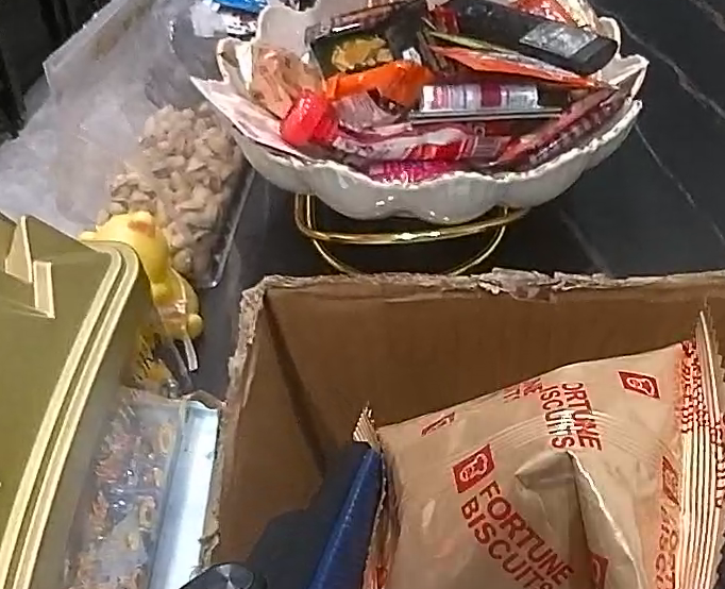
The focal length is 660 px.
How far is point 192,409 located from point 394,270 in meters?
0.156

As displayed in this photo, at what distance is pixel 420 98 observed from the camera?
350 millimetres

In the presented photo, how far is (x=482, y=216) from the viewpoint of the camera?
350 millimetres

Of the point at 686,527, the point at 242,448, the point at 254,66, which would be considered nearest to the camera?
the point at 686,527

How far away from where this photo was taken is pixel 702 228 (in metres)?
0.425

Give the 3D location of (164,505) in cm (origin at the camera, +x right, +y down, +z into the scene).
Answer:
(-10.6, 10.6, 31.6)

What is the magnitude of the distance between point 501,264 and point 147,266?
0.221 m

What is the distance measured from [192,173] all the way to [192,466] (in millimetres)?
234

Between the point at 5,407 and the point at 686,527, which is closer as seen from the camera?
the point at 686,527

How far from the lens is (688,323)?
0.198 m

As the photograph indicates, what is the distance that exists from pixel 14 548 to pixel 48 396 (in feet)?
0.208

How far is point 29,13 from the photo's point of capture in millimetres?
1529

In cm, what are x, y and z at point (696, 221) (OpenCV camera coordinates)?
(24.2, -5.4, 43.1)

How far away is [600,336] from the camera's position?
20.6cm

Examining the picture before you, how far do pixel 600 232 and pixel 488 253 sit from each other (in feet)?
0.276

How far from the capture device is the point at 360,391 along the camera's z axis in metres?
0.237

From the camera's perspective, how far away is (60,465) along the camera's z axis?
0.226 m

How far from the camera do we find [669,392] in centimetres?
9.2

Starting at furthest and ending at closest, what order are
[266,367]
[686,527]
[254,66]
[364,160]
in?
[254,66] > [364,160] > [266,367] > [686,527]

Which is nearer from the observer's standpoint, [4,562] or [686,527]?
[686,527]

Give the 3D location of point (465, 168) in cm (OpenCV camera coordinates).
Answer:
(5.6, -7.1, 35.9)

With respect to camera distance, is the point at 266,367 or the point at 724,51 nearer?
the point at 266,367
